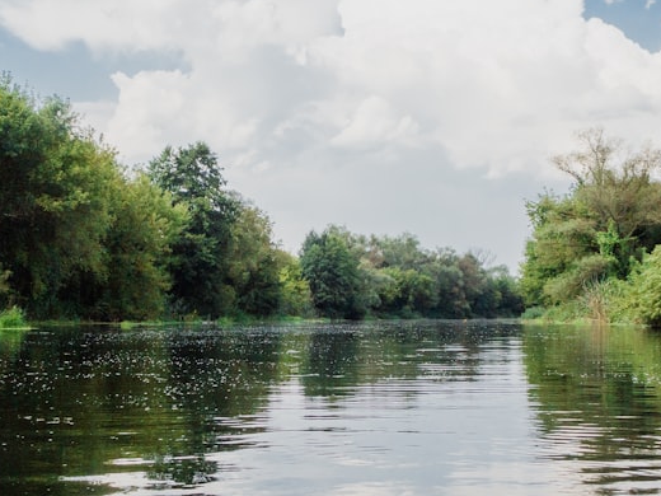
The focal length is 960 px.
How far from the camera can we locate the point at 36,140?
53.6 m

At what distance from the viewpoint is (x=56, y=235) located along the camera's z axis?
56.6 metres

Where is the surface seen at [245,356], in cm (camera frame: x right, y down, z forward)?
(-178, 230, 2085)

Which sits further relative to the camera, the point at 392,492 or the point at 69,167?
the point at 69,167

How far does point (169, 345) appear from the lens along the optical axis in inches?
1055

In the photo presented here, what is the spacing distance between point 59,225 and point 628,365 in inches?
1748

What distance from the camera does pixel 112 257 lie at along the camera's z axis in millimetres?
68881

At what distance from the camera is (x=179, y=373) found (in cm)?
1521

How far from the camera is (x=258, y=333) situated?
137ft

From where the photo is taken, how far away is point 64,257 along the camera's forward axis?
58140 mm

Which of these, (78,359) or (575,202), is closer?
(78,359)

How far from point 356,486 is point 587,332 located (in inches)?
1450

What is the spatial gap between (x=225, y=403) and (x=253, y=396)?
96 centimetres

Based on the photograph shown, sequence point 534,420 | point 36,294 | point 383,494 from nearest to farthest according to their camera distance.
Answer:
point 383,494 < point 534,420 < point 36,294

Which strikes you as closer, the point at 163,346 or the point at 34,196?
the point at 163,346

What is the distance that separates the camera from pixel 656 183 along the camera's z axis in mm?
61441

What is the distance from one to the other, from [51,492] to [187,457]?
4.85 feet

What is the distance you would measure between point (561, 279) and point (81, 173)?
3045 cm

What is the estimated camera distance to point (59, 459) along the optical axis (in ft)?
21.7

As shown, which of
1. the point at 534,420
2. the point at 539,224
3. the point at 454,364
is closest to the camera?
the point at 534,420

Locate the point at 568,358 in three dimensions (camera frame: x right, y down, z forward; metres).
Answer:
(4.97, 2.29, 20.01)

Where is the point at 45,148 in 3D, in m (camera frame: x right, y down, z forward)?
(-15.74, -5.56, 54.15)

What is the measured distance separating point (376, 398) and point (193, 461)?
4911mm
